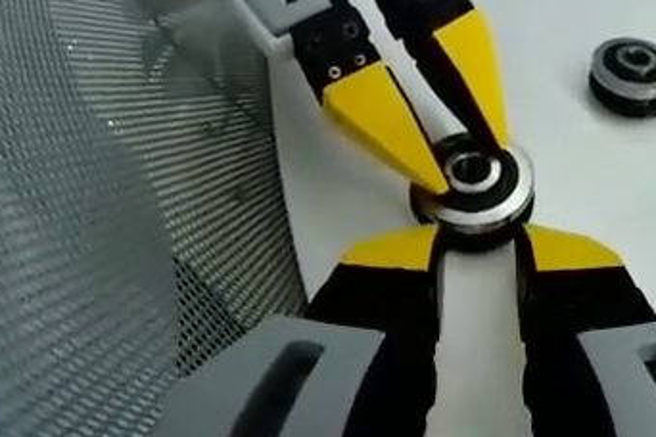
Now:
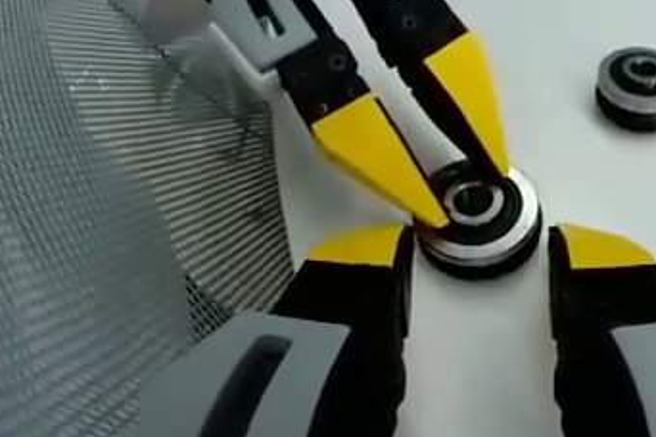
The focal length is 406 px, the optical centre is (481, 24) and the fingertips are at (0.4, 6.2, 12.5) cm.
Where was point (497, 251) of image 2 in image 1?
[492, 219]
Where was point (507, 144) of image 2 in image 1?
[507, 119]
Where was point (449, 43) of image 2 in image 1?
[457, 18]
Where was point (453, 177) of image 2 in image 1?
[453, 147]
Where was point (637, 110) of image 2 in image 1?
[629, 96]
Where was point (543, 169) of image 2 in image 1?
[536, 148]
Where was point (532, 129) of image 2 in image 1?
[527, 108]
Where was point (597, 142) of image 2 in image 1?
[588, 125]
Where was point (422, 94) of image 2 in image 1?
[427, 67]
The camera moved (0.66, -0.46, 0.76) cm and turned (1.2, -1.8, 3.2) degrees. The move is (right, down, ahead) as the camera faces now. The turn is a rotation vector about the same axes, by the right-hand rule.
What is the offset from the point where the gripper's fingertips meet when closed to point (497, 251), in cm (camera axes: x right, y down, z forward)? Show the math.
Same point in image 1: (492, 219)
Lens distortion: too large to triangulate
Depth: about 10.9 cm
Right of the camera: about 0.5 cm
Down from the camera: about 6.8 cm
From the fingertips = (right, down, depth) - fingertips = (0.5, 6.8, 10.9) - (0.4, 6.2, 12.5) = (0.1, 0.6, -1.6) cm
Would closing now pinch that exact spot? yes
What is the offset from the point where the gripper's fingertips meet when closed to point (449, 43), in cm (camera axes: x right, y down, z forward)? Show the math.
Same point in image 1: (457, 18)
Lens distortion: small
With the camera's turn undone = (457, 18) rotated by (-1.2, 1.8, -3.2) degrees = (470, 27)
Parallax in x = 470 - 449 = 21 px
Pixels from centre = 470 - 481 = -11 px
Depth = (focal length * move right - pixels from centre * move ahead) / parallax = (406 * 0.66 - (-11) * 0.76) / 21 = (267.96 - (-8.36)) / 21 = 276.32 / 21 = 13.2 cm
Right of the camera = (x - centre x) * depth / focal length = (449 - 481) * 13.2 / 406 = -1.0 cm
Down from the camera = (y - centre y) * depth / focal length = (43 - 24) * 13.2 / 406 = 0.6 cm
From the fingertips = (right, down, depth) - fingertips = (-1.0, 0.6, 13.2) - (0.4, 6.2, 12.5) = (-1.4, -5.6, 0.7) cm
Would closing now pinch that exact spot? no
